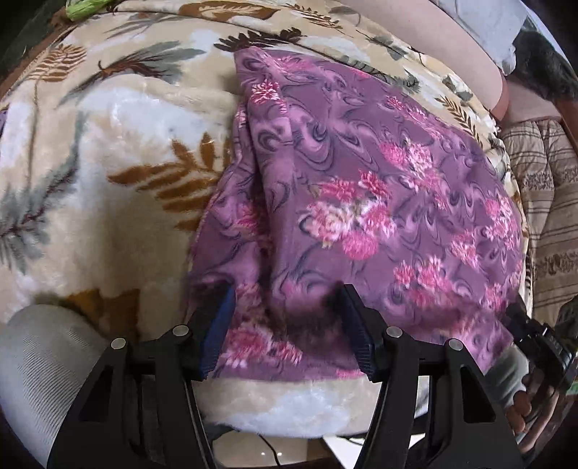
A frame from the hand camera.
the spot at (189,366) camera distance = 6.0 centimetres.
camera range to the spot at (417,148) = 15.5 centimetres.
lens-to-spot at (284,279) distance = 11.4 centimetres.
